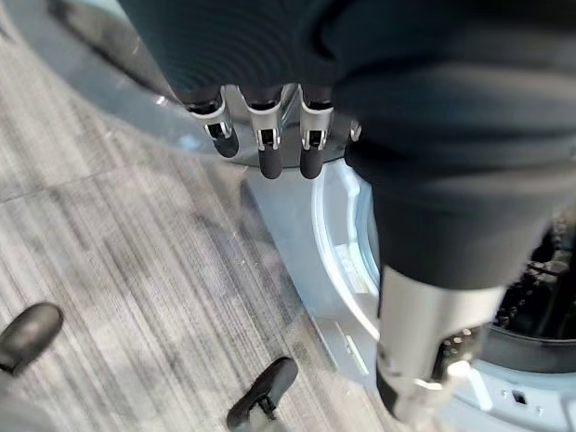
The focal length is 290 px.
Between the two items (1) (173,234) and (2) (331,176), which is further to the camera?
(1) (173,234)

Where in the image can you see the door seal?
[346,237]

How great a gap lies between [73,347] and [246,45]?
625 mm

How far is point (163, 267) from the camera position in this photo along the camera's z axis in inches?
22.95

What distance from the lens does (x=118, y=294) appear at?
0.542m

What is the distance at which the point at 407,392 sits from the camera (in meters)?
0.091

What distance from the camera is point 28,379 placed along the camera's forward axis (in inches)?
18.36

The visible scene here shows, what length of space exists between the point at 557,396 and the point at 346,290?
28.1cm

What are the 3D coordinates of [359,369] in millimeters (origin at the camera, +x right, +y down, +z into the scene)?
(135, 292, 532)

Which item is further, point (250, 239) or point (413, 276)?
point (250, 239)

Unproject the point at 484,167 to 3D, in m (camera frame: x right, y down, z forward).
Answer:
(0.036, -0.009, 0.053)

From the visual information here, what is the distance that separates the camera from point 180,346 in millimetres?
567

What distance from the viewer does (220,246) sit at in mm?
640

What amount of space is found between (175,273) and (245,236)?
171 millimetres

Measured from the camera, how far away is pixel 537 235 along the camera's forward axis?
0.203ft

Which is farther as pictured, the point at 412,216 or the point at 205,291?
the point at 205,291

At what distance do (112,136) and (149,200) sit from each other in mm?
142

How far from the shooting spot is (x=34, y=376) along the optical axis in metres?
0.471
